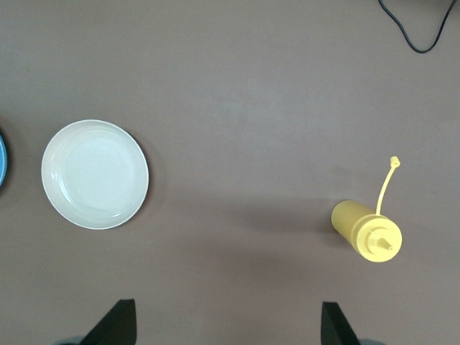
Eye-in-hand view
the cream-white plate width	7.7 inches
